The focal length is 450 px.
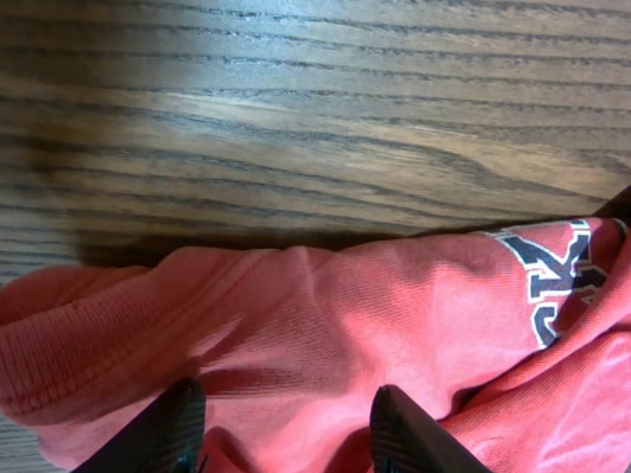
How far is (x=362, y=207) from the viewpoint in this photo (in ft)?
0.455

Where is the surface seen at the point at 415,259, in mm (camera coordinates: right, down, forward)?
(28, 7, 130)

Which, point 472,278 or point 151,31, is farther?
point 472,278

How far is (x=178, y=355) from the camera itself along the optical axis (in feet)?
0.313

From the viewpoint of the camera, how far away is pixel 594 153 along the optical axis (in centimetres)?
15.8

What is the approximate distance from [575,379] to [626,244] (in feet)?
0.165

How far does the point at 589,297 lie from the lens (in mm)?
158

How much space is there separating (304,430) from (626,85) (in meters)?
0.147

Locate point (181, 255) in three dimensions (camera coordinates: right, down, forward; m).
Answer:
(-0.032, 0.005, 0.108)

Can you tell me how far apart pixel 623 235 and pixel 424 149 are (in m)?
0.087

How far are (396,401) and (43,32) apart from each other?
104mm

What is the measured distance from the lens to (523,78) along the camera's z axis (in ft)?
0.447

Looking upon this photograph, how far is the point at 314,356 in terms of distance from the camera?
0.109m

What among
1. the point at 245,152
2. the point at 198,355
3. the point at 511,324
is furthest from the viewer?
the point at 511,324

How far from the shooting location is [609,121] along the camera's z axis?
6.07 inches

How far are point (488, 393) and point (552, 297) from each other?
38mm

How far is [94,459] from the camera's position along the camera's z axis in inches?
2.30

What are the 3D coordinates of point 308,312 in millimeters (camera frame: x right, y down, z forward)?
(-2, 18, 109)

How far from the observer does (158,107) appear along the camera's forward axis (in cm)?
10.8

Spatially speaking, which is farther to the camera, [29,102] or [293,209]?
[293,209]

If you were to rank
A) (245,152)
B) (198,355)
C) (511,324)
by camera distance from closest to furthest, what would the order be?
(198,355) → (245,152) → (511,324)

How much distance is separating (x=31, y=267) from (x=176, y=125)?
5.4 cm

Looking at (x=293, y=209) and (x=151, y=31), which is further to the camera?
(x=293, y=209)
